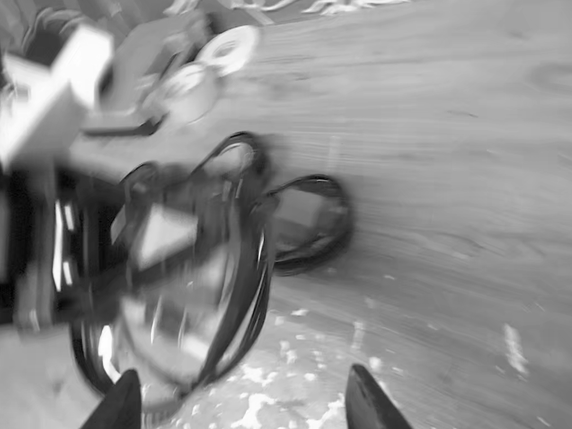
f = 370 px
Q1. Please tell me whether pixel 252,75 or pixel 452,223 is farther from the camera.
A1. pixel 252,75

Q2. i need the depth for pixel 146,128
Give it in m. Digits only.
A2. 0.582

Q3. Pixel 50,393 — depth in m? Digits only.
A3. 0.388

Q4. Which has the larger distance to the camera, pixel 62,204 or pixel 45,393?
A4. pixel 45,393

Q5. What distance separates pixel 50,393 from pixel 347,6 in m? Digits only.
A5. 0.656

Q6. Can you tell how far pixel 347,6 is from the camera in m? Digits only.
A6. 0.611

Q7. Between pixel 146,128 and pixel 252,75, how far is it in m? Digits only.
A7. 0.193

